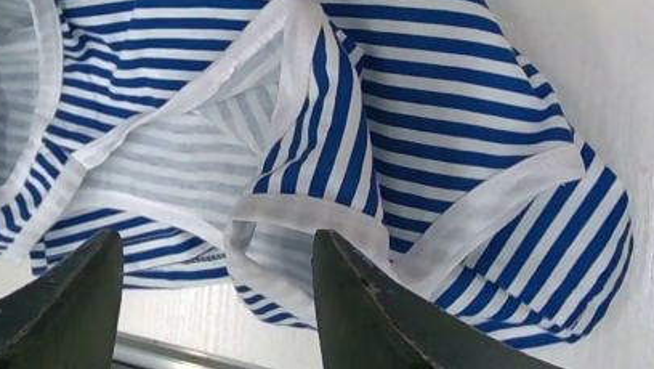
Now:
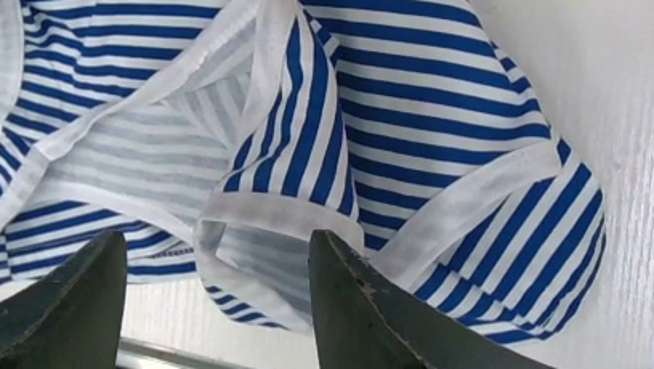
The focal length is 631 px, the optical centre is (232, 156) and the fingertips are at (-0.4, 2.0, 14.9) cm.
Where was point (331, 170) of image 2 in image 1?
[356, 173]
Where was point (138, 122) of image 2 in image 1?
[171, 132]
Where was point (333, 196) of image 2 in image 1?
[358, 197]
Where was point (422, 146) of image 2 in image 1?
[445, 151]
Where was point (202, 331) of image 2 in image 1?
[235, 334]
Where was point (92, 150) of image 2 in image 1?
[127, 158]
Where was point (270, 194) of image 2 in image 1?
[297, 195]
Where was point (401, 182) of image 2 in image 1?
[425, 185]
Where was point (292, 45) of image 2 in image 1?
[318, 54]
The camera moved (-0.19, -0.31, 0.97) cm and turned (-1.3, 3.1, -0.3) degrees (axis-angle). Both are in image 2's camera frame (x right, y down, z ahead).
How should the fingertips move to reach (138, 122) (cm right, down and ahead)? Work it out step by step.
Same point in image 1: (171, 132)
Lens distortion: small
Corrected for the turn = (171, 132) rotated by (1.3, -3.1, 0.3) degrees = (136, 117)
Disparity in y = 117 - 122 = -5 px, too small to triangulate
Depth by eye ≈ 28.9 cm
Right of the camera = (x - centre x) · depth / focal length = (138 - 232) · 28.9 / 631 = -4.3 cm
Down from the camera = (y - centre y) · depth / focal length = (122 - 156) · 28.9 / 631 = -1.6 cm
From the fingertips = (right, down, depth) - fingertips = (-4.3, -1.6, 28.9) - (-0.4, 2.0, 14.9) = (-3.9, -3.6, 14.0) cm
Would the fingertips close on that exact spot? no
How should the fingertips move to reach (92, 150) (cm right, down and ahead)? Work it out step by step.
Same point in image 1: (127, 158)
Lens distortion: small
Corrected for the turn = (127, 158) rotated by (1.3, -3.1, 0.3) degrees = (92, 143)
Disparity in y = 143 - 150 = -7 px, too small to triangulate
Depth by eye ≈ 31.1 cm
Right of the camera = (x - centre x) · depth / focal length = (92 - 232) · 31.1 / 631 = -6.9 cm
Down from the camera = (y - centre y) · depth / focal length = (150 - 156) · 31.1 / 631 = -0.3 cm
From the fingertips = (right, down, depth) - fingertips = (-6.9, -0.3, 31.1) - (-0.4, 2.0, 14.9) = (-6.5, -2.3, 16.2) cm
Would the fingertips close on that exact spot? no
